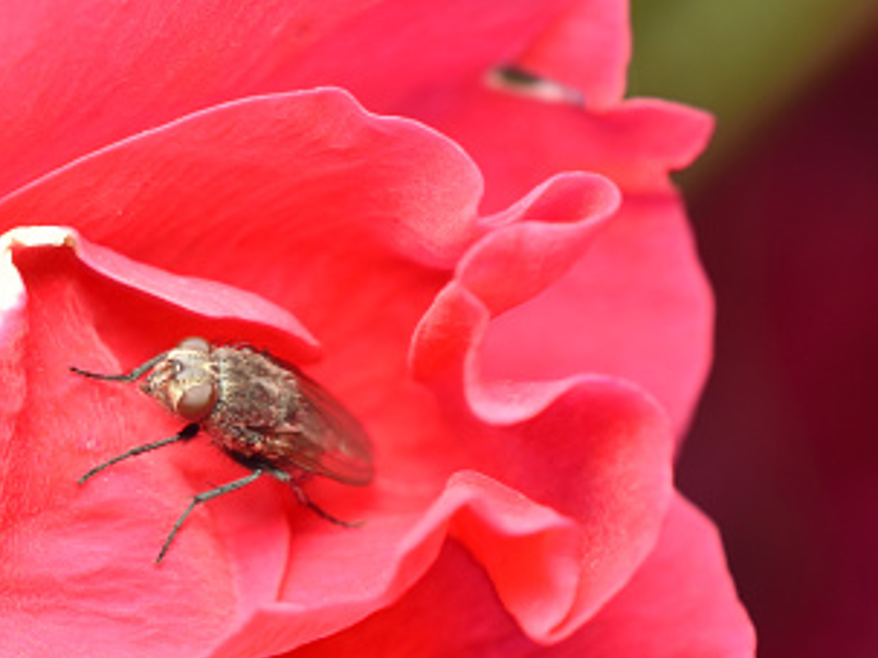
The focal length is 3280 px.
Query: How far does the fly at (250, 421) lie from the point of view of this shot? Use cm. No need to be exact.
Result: 11
